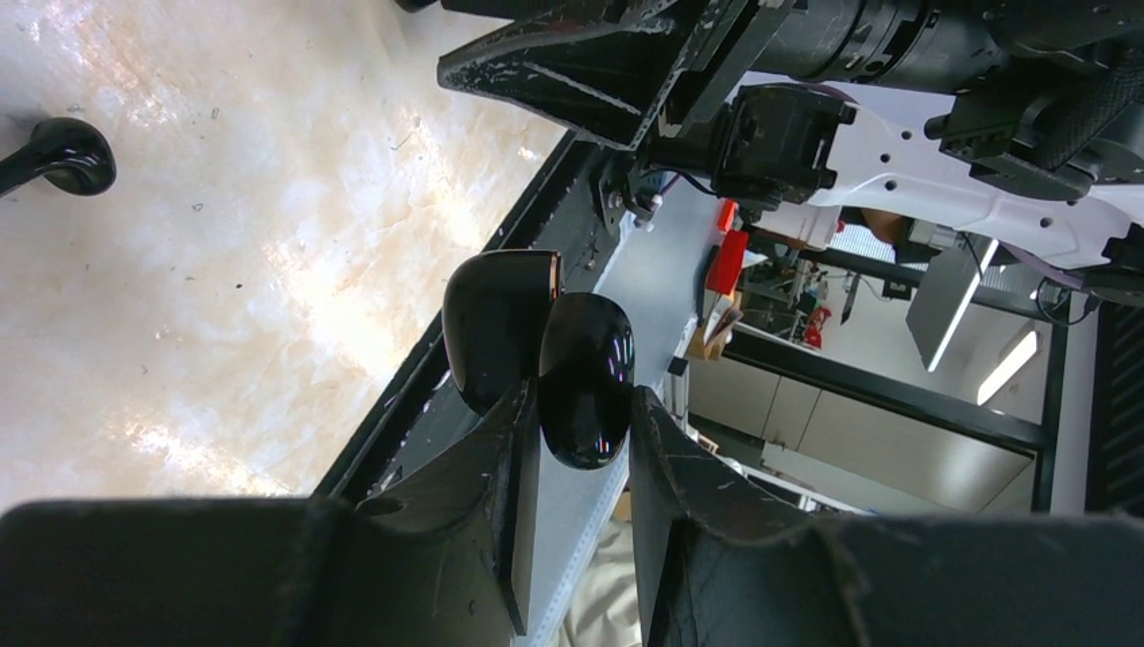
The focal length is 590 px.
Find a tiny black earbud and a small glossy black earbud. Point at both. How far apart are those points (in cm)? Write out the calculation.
Tiny black earbud: pixel (502, 290), depth ≈ 14.1 cm
Small glossy black earbud: pixel (65, 154), depth ≈ 13.4 cm
Difference in the image plane ≈ 10.6 cm
Depth difference = 14.1 - 13.4 = 0.7 cm
Straight-line distance = sqrt(difference in the image plane^2 + depth difference^2) = sqrt(10.6^2 + 0.7^2) = 10.6 cm
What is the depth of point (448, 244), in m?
0.302
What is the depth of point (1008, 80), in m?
0.216
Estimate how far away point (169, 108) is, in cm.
16.2
